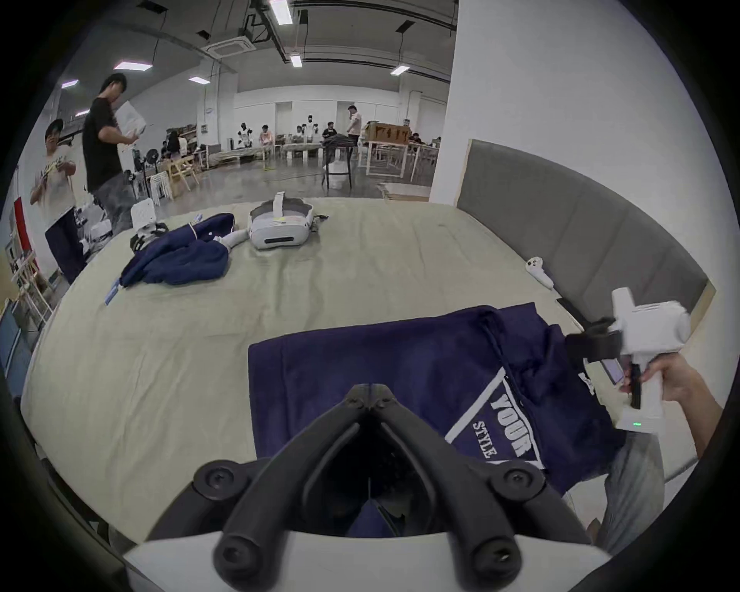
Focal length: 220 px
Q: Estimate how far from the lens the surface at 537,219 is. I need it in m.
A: Looks like 0.601 m.
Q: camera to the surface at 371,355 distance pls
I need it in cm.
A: Somewhere near 30.8 cm.
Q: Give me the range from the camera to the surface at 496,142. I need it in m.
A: It's roughly 0.760 m from the lens.
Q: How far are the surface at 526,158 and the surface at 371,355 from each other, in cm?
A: Roughly 88.3 cm in a straight line.
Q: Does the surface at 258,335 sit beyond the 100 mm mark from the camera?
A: yes
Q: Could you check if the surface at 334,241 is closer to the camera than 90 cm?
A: yes
